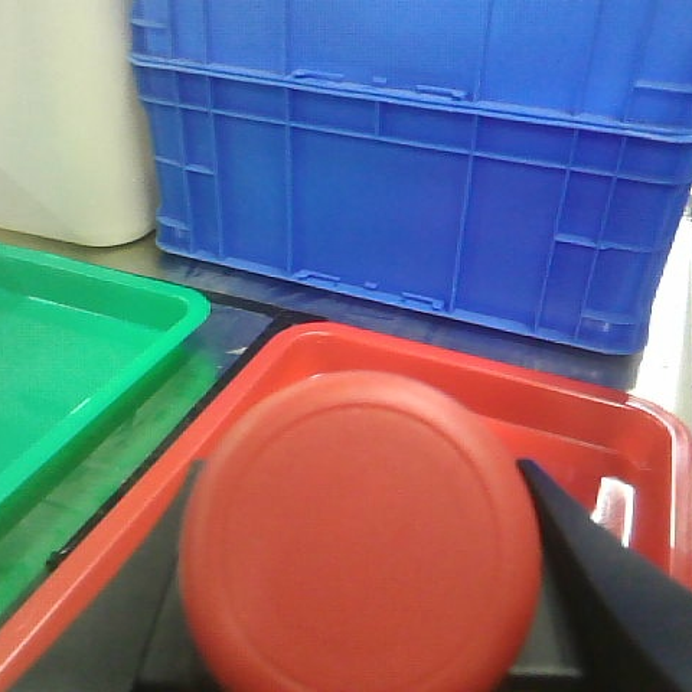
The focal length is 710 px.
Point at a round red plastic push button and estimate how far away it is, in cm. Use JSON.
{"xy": [361, 539], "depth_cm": 7.7}
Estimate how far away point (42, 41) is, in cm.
52.9
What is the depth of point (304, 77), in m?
0.501
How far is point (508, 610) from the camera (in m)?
0.075
